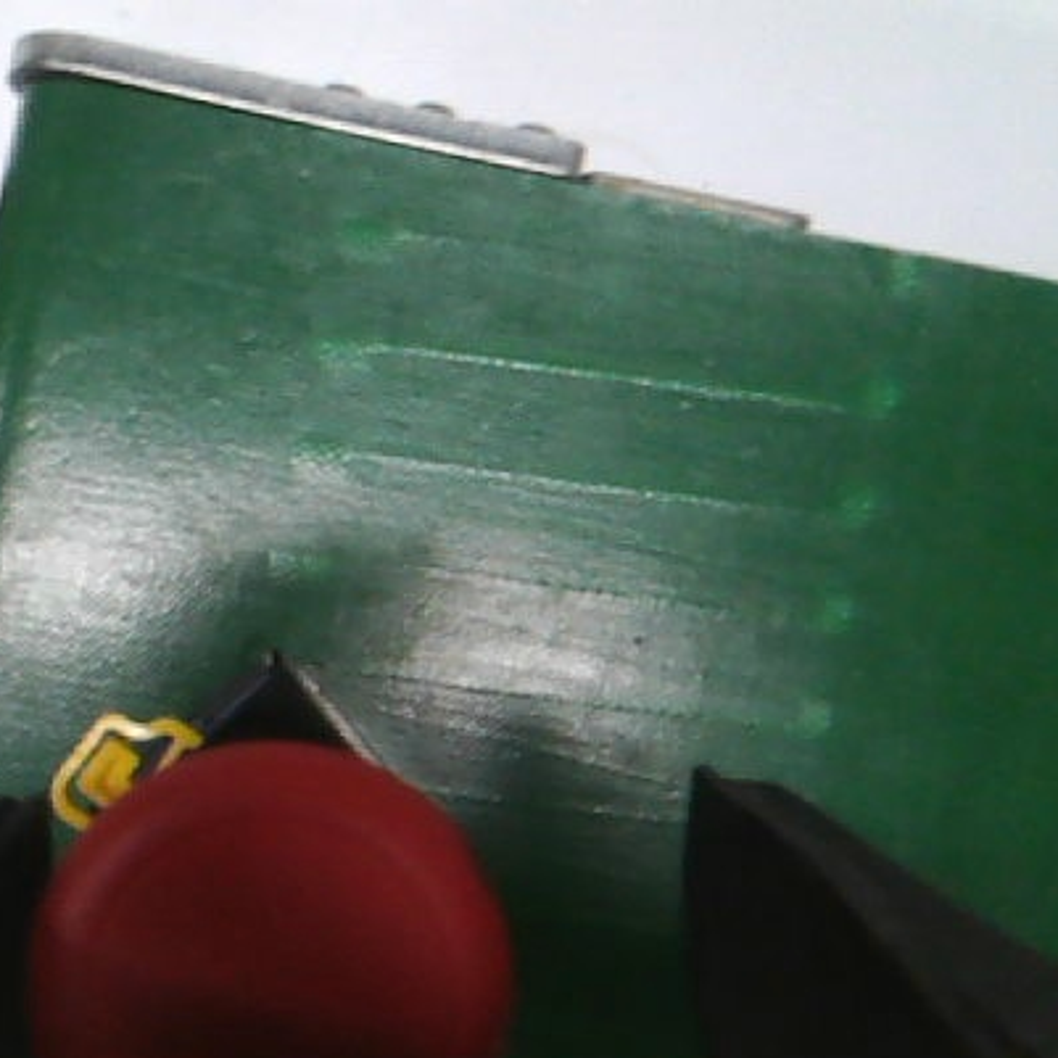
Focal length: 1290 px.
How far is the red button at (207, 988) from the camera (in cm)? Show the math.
Physical size ≈ 3.7 cm
Edge pixels: (32, 988), (510, 988)
Apparent size = 510 − 32 = 478 px
Distance = focal length × physical size ÷ apparent size = 1290 × 3.7 ÷ 478 = 10.0 cm
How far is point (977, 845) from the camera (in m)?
0.18
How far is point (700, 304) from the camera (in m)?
0.18
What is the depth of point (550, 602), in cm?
17.8
